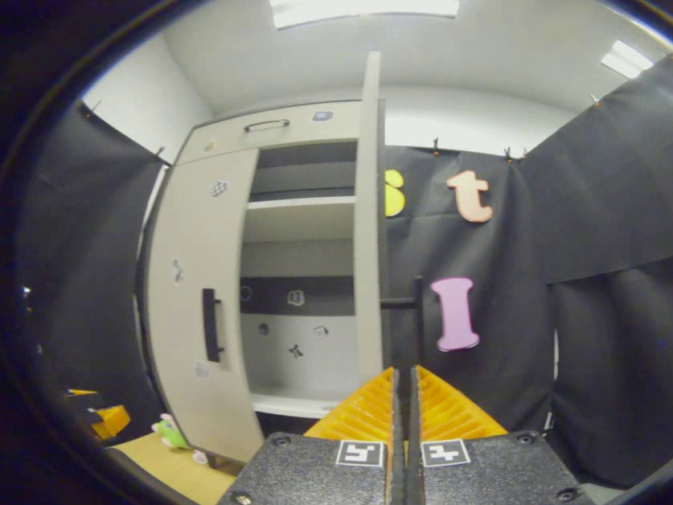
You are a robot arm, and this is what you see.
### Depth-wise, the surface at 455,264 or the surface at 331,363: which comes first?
the surface at 331,363

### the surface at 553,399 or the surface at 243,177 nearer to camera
the surface at 243,177

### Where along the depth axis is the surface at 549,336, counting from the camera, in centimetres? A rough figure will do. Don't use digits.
seventy-seven centimetres

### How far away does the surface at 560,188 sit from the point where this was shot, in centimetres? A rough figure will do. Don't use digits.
seventy-four centimetres

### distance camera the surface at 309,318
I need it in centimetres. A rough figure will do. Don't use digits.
seventy-five centimetres

